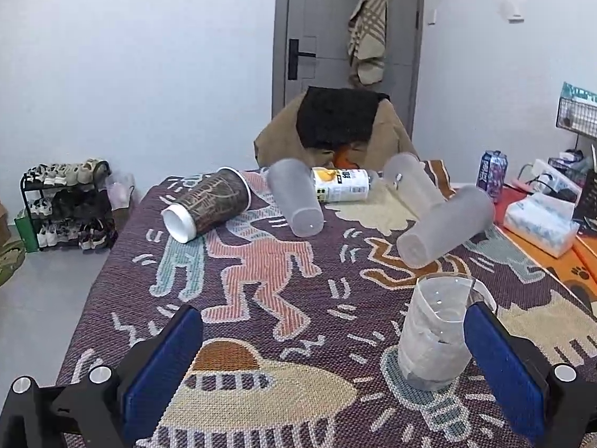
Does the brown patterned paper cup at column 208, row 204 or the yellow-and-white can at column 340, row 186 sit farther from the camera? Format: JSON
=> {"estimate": "yellow-and-white can"}
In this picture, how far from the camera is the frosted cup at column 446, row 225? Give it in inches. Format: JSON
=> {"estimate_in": 18}
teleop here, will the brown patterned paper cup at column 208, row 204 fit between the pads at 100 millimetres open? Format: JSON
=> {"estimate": true}
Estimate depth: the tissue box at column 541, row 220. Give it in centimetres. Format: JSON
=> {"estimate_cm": 52}
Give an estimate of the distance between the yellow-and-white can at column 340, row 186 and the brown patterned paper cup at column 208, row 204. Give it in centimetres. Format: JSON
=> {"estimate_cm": 25}
